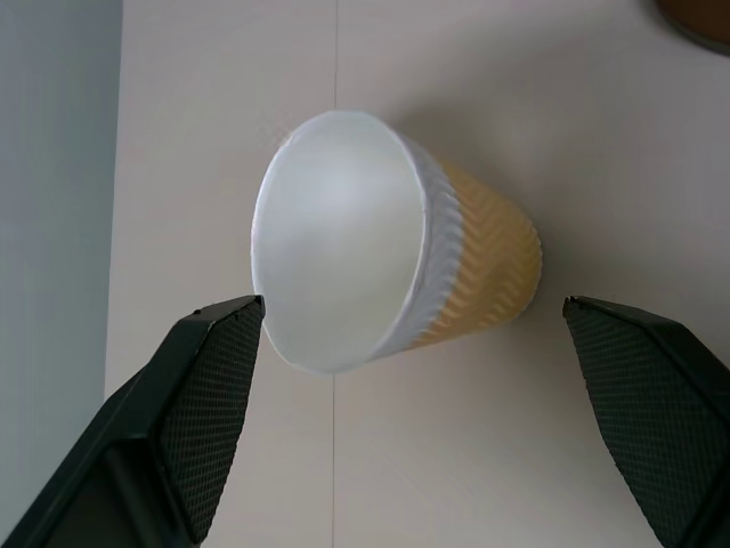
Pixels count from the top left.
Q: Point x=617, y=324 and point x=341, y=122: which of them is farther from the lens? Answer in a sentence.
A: I'd go with point x=341, y=122.
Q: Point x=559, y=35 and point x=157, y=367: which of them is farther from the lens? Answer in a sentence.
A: I'd go with point x=559, y=35.
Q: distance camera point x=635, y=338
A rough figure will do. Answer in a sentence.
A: The camera is 3 in from point x=635, y=338.
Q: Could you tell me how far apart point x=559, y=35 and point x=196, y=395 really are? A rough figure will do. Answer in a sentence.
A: I'd say 7 in.
